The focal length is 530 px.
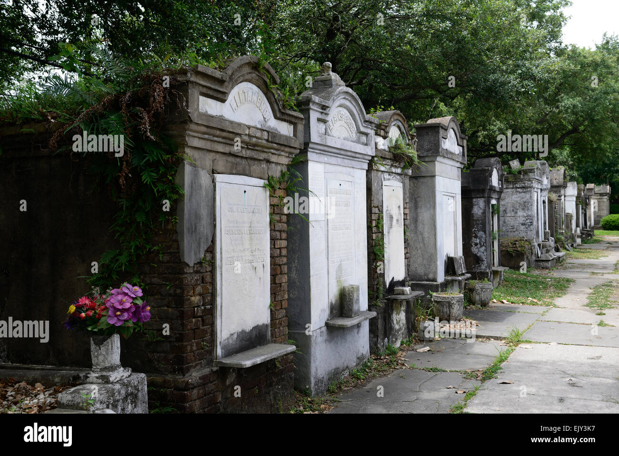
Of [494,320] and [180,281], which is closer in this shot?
[180,281]

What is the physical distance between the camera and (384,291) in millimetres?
7785

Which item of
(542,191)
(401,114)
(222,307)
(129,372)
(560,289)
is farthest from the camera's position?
(542,191)

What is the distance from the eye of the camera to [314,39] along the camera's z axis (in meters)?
13.2

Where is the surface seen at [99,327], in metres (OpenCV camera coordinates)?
(-1.37, 0.65, 3.43)

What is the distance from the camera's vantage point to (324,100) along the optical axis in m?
5.92

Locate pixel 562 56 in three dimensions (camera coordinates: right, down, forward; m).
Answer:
(10.78, -7.32, 22.45)

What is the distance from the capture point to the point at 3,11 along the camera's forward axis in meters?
8.62

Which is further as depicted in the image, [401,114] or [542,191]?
[542,191]

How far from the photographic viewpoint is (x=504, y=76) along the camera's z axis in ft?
44.6

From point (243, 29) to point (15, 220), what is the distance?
23.2 feet

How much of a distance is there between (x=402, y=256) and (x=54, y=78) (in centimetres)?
566

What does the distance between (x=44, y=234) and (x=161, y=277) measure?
4.22ft

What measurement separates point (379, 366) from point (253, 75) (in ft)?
13.6

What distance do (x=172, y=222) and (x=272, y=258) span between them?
1.43 meters

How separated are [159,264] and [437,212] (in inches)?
254

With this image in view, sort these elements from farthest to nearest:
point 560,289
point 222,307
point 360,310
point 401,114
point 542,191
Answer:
point 542,191, point 560,289, point 401,114, point 360,310, point 222,307

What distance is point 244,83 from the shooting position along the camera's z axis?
470 centimetres

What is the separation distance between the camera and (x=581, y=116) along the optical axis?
21828mm

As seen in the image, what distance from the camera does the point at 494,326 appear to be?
9.12 metres

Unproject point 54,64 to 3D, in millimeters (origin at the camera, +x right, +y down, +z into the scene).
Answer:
(-4332, -2778, 8922)

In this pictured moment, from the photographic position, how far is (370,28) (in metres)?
13.0
